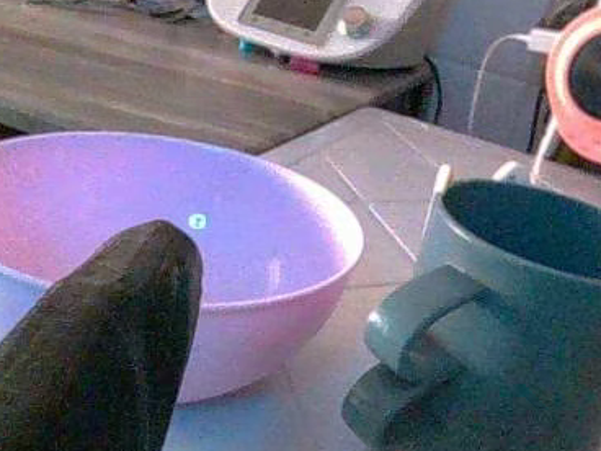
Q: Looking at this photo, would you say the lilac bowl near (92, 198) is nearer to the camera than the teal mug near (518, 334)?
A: No
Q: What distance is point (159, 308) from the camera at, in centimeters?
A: About 8.4 centimeters
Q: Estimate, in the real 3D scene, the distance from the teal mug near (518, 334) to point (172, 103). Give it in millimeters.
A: About 555 millimeters
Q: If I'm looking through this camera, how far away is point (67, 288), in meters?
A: About 0.079 meters
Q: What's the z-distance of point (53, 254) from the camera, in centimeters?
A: About 25.7 centimeters
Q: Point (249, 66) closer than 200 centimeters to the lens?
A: Yes
